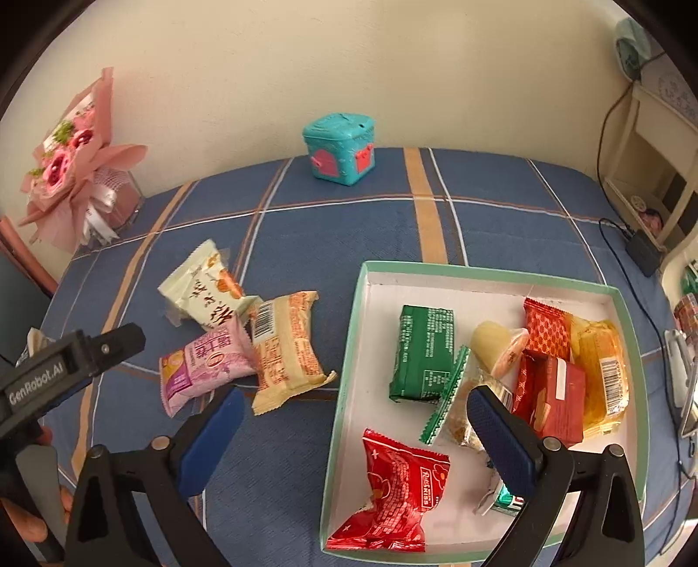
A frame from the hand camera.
range to the spot at pixel column 191, row 208 (cm):
36.8
range to the spot at pixel column 139, row 345 (cm):
12.2
range to the spot at pixel column 424, row 266 (cm):
22.5
range to the spot at pixel column 303, row 91 (cm):
33.6
range to the spot at pixel column 298, row 327 (cm):
19.7
range to the spot at pixel column 437, row 332 (cm):
19.1
